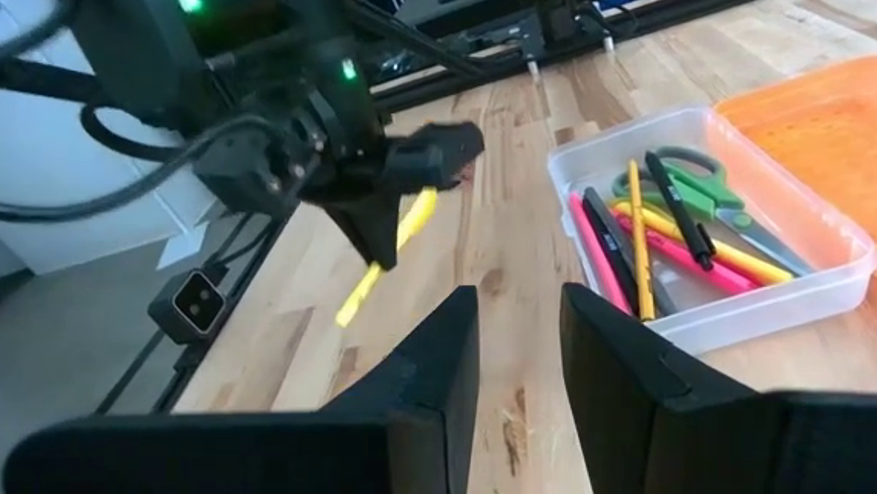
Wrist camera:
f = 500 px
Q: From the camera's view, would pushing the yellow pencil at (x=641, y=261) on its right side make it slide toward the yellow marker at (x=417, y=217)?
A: Yes.
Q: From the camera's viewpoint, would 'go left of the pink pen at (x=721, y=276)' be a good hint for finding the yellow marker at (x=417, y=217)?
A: Yes.
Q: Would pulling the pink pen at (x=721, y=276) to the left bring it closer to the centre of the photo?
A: Yes.
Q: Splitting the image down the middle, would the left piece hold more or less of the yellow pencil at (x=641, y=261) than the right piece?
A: Less.
